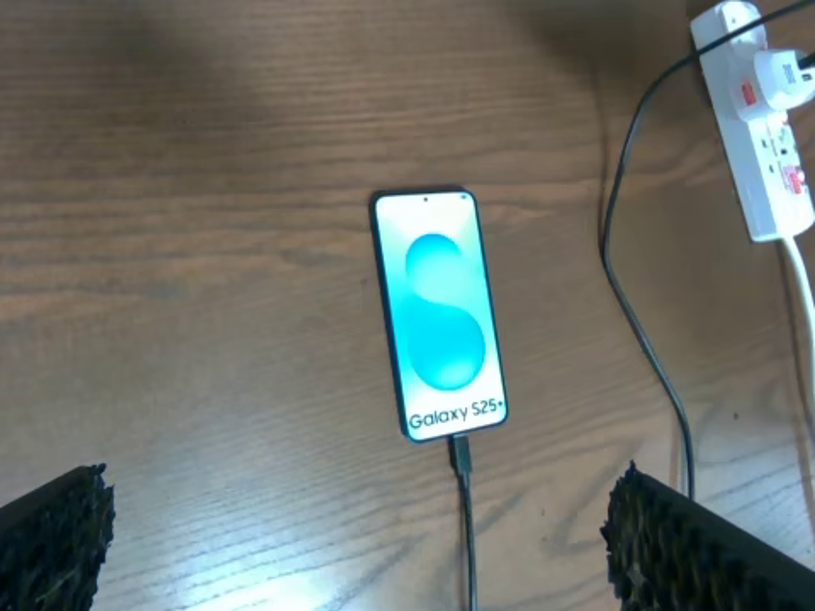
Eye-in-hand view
Query: How far does the phone extend at its longest?
Result: Estimated 15.8 centimeters.
Query: Find the distance between the phone and the camera.
Result: Approximately 35.9 centimeters.
Query: distance the phone @ x=425, y=219 and the narrow white plastic power strip @ x=788, y=240
Result: That's roughly 34.9 centimeters.
